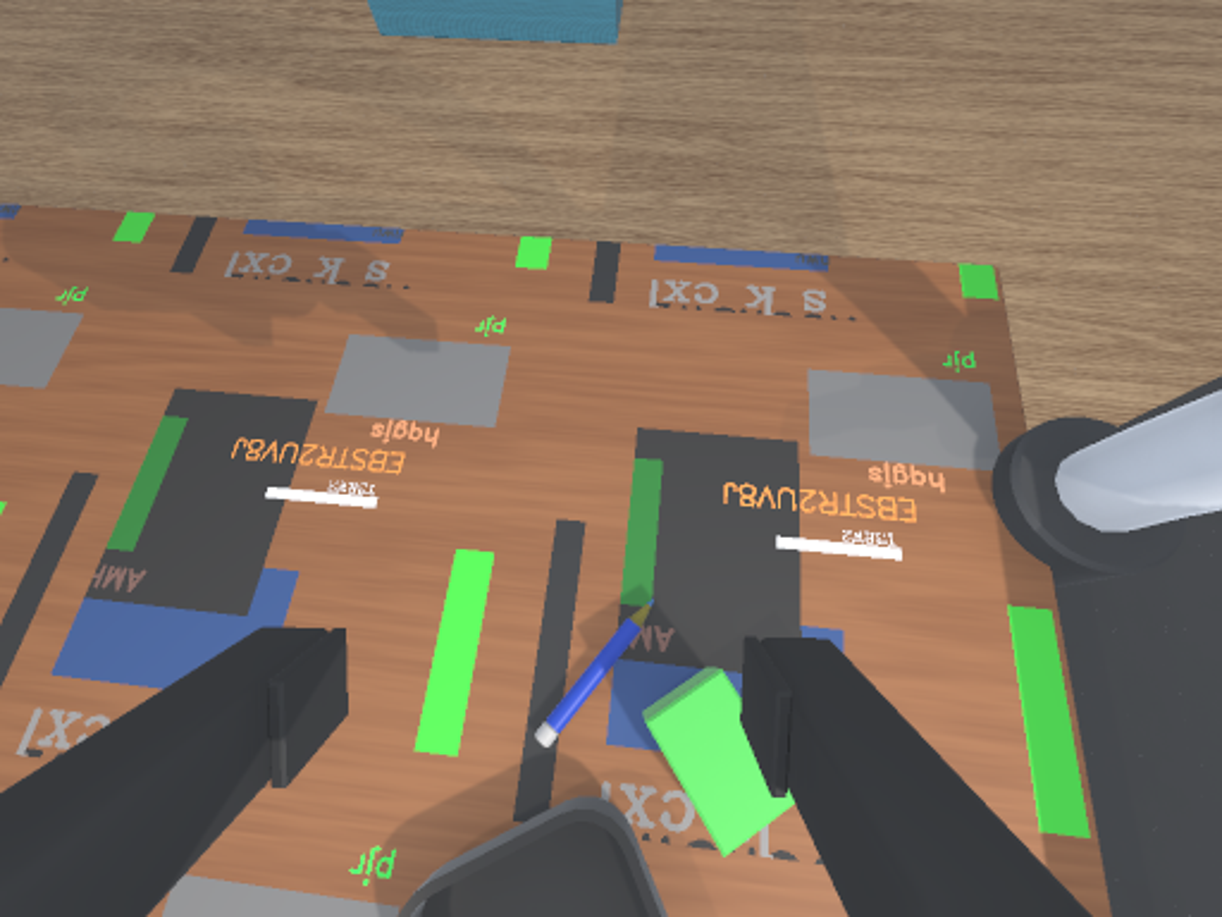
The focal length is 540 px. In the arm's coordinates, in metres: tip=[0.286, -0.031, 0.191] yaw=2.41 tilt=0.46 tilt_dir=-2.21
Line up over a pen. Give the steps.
Pen: at (593, 677)
Where the gripper would land: (600, 667)
Offset right in the image ≈ -0.004 m
Offset up in the image ≈ -0.005 m
Image right, in the arm's axes = (cos(yaw), sin(yaw)) = (cos(2.41), sin(2.41)) = (-0.744, 0.668)
Image up, in the arm's axes = (-sin(yaw), cos(yaw)) = (-0.668, -0.744)
Move = offset right * image right + offset up * image up = -0.004 * (-0.744, 0.668) + (-0.005) * (-0.668, -0.744) = (0.006, 0.001) m
Target = tip + move = (0.286, -0.031) + (0.006, 0.001) = (0.292, -0.030) m
Distance to move = sqrt(0.006^2 + 0.001^2) = 0.006 m
Lined up before the move (within 0.02 m)? 0.006 < 0.02, so yes
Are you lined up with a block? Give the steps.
Block: at (714, 758)
Where the gripper would land: (600, 667)
Offset right in the image ≈ 0.051 m
Offset up in the image ≈ -0.034 m
Image right, in the arm's axes = (cos(yaw), sin(yaw)) = (cos(2.41), sin(2.41)) = (-0.744, 0.668)
Image up, in the arm's axes = (-sin(yaw), cos(yaw)) = (-0.668, -0.744)
Move = offset right * image right + offset up * image up = 0.051 * (-0.744, 0.668) + (-0.034) * (-0.668, -0.744) = (-0.015, 0.059) m
Target = tip + move = (0.286, -0.031) + (-0.015, 0.059) = (0.271, 0.028) m
Distance to move = sqrt((-0.015)^2 + 0.059^2) = 0.061 m
Lined up (within 0.02 m)? 0.061 >= 0.02, so no
